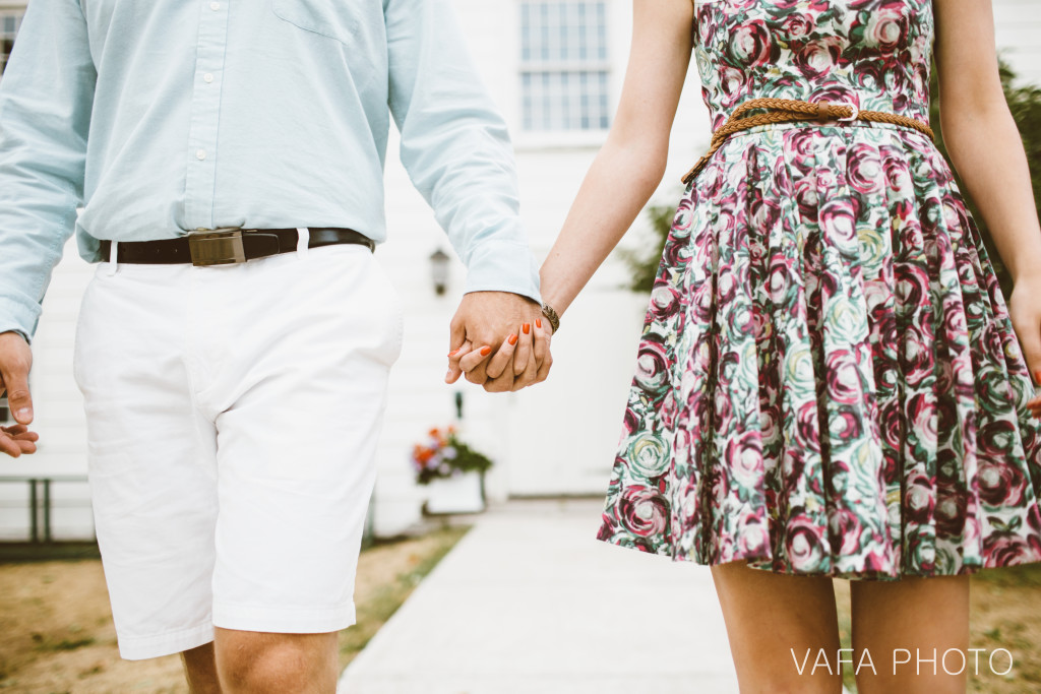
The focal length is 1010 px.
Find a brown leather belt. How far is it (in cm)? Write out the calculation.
Pixel: (228, 246)
Endpoints: (101, 254), (372, 240)
Size in the image = √((372 − 101)² + (254 − 240)²) = 271 px
True size ≈ 35.3 cm
Depth = focal length × true size ÷ size in the image = 1010 × 35.3 ÷ 271 = 131.6 cm
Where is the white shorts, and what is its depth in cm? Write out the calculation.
Pixel: (233, 439)
Endpoints: (196, 645), (264, 258)
Size in the image = √((264 − 196)² + (645 − 258)²) = 393 px
True size ≈ 50.8 cm
Depth = focal length × true size ÷ size in the image = 1010 × 50.8 ÷ 393 = 130.6 cm
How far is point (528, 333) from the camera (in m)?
1.325
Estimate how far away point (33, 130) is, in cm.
146.4
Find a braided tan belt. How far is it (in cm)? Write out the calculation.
Pixel: (795, 116)
Endpoints: (712, 134), (930, 128)
Size in the image = √((930 − 712)² + (134 − 128)²) = 218 px
True size ≈ 26.4 cm
Depth = focal length × true size ÷ size in the image = 1010 × 26.4 ÷ 218 = 122.3 cm
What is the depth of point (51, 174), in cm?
147.3
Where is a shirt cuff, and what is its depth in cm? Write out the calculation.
Pixel: (504, 269)
Endpoints: (470, 262), (537, 276)
Size in the image = √((537 − 470)² + (276 − 262)²) = 68 px
True size ≈ 9.2 cm
Depth = focal length × true size ÷ size in the image = 1010 × 9.2 ÷ 68 = 136.6 cm
